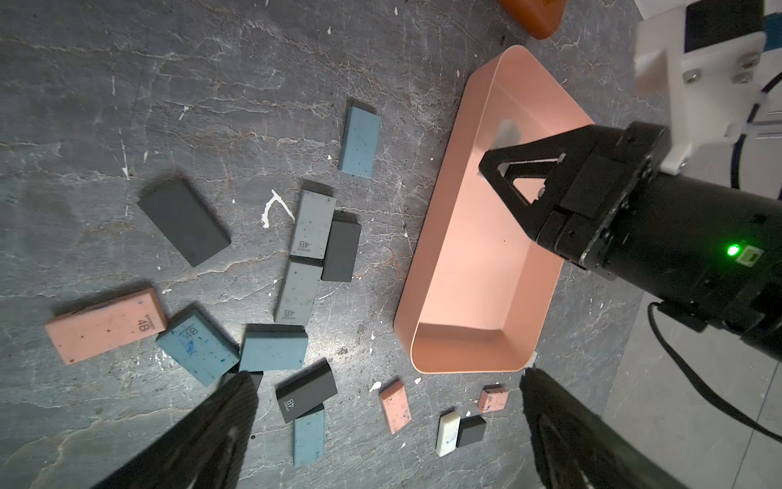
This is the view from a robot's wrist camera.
> Tell me whether the black eraser at column 172, row 206 is left or right of the end effector. Answer in JSON.
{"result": "left"}
> how much do we shift the wrist sideways to center the fingers on the light blue eraser at column 191, row 340
In centimetres, please. A rough figure will do. Answer in JSON. Count left as positive.
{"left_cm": 12}
> From the wrist cam's point of view, where is the white eraser at column 449, row 420 relative to the gripper's aim, horizontally and vertically, in centimetres? A rough figure will do. Answer in JSON. Positive means left and up.
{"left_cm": -7, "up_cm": -23}
> does the salmon-pink storage box at column 482, row 277 fall within 44 centimetres of gripper tips
Answer in JSON.
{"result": true}
> Report the distance the light blue eraser at column 191, row 340 lies ahead of the fingertips along the gripper's heading. In centimetres, please. A rough figure will do. Answer in JSON.
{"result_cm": 6}
